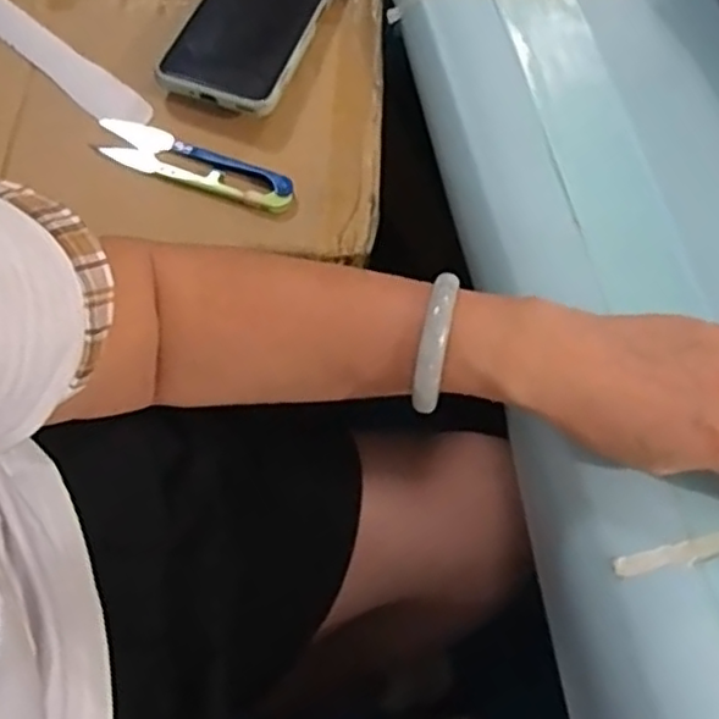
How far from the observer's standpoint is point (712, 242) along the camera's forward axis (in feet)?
1.486

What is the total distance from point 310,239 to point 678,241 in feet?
0.739

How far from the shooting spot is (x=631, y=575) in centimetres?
36.1

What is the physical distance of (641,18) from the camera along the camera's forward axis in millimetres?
469

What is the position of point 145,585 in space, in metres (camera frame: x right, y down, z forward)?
(-0.127, 0.133, 0.482)

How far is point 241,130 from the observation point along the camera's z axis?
0.454 meters

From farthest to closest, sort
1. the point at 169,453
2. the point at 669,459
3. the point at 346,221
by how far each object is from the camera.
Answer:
the point at 169,453 → the point at 346,221 → the point at 669,459

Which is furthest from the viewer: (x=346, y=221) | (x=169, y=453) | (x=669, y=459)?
(x=169, y=453)

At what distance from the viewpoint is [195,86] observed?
1.435ft

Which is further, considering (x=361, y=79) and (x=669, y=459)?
(x=361, y=79)

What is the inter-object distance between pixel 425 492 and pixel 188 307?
24.5 centimetres

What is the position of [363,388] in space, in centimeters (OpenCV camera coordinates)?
(0.2, 1.3, 37.5)

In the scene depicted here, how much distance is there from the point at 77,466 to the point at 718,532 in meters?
0.354

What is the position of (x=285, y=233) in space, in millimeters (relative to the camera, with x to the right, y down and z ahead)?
(-42, -73, 434)

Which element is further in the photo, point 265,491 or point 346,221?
point 265,491

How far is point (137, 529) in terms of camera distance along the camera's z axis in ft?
1.591

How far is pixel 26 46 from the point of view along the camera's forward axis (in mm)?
465

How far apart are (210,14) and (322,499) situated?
0.321m

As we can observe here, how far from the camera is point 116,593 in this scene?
0.471m

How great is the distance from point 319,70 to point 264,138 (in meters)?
0.064

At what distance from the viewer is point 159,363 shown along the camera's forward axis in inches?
14.41

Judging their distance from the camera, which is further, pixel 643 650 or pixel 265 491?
pixel 265 491

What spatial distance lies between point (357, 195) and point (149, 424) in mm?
194
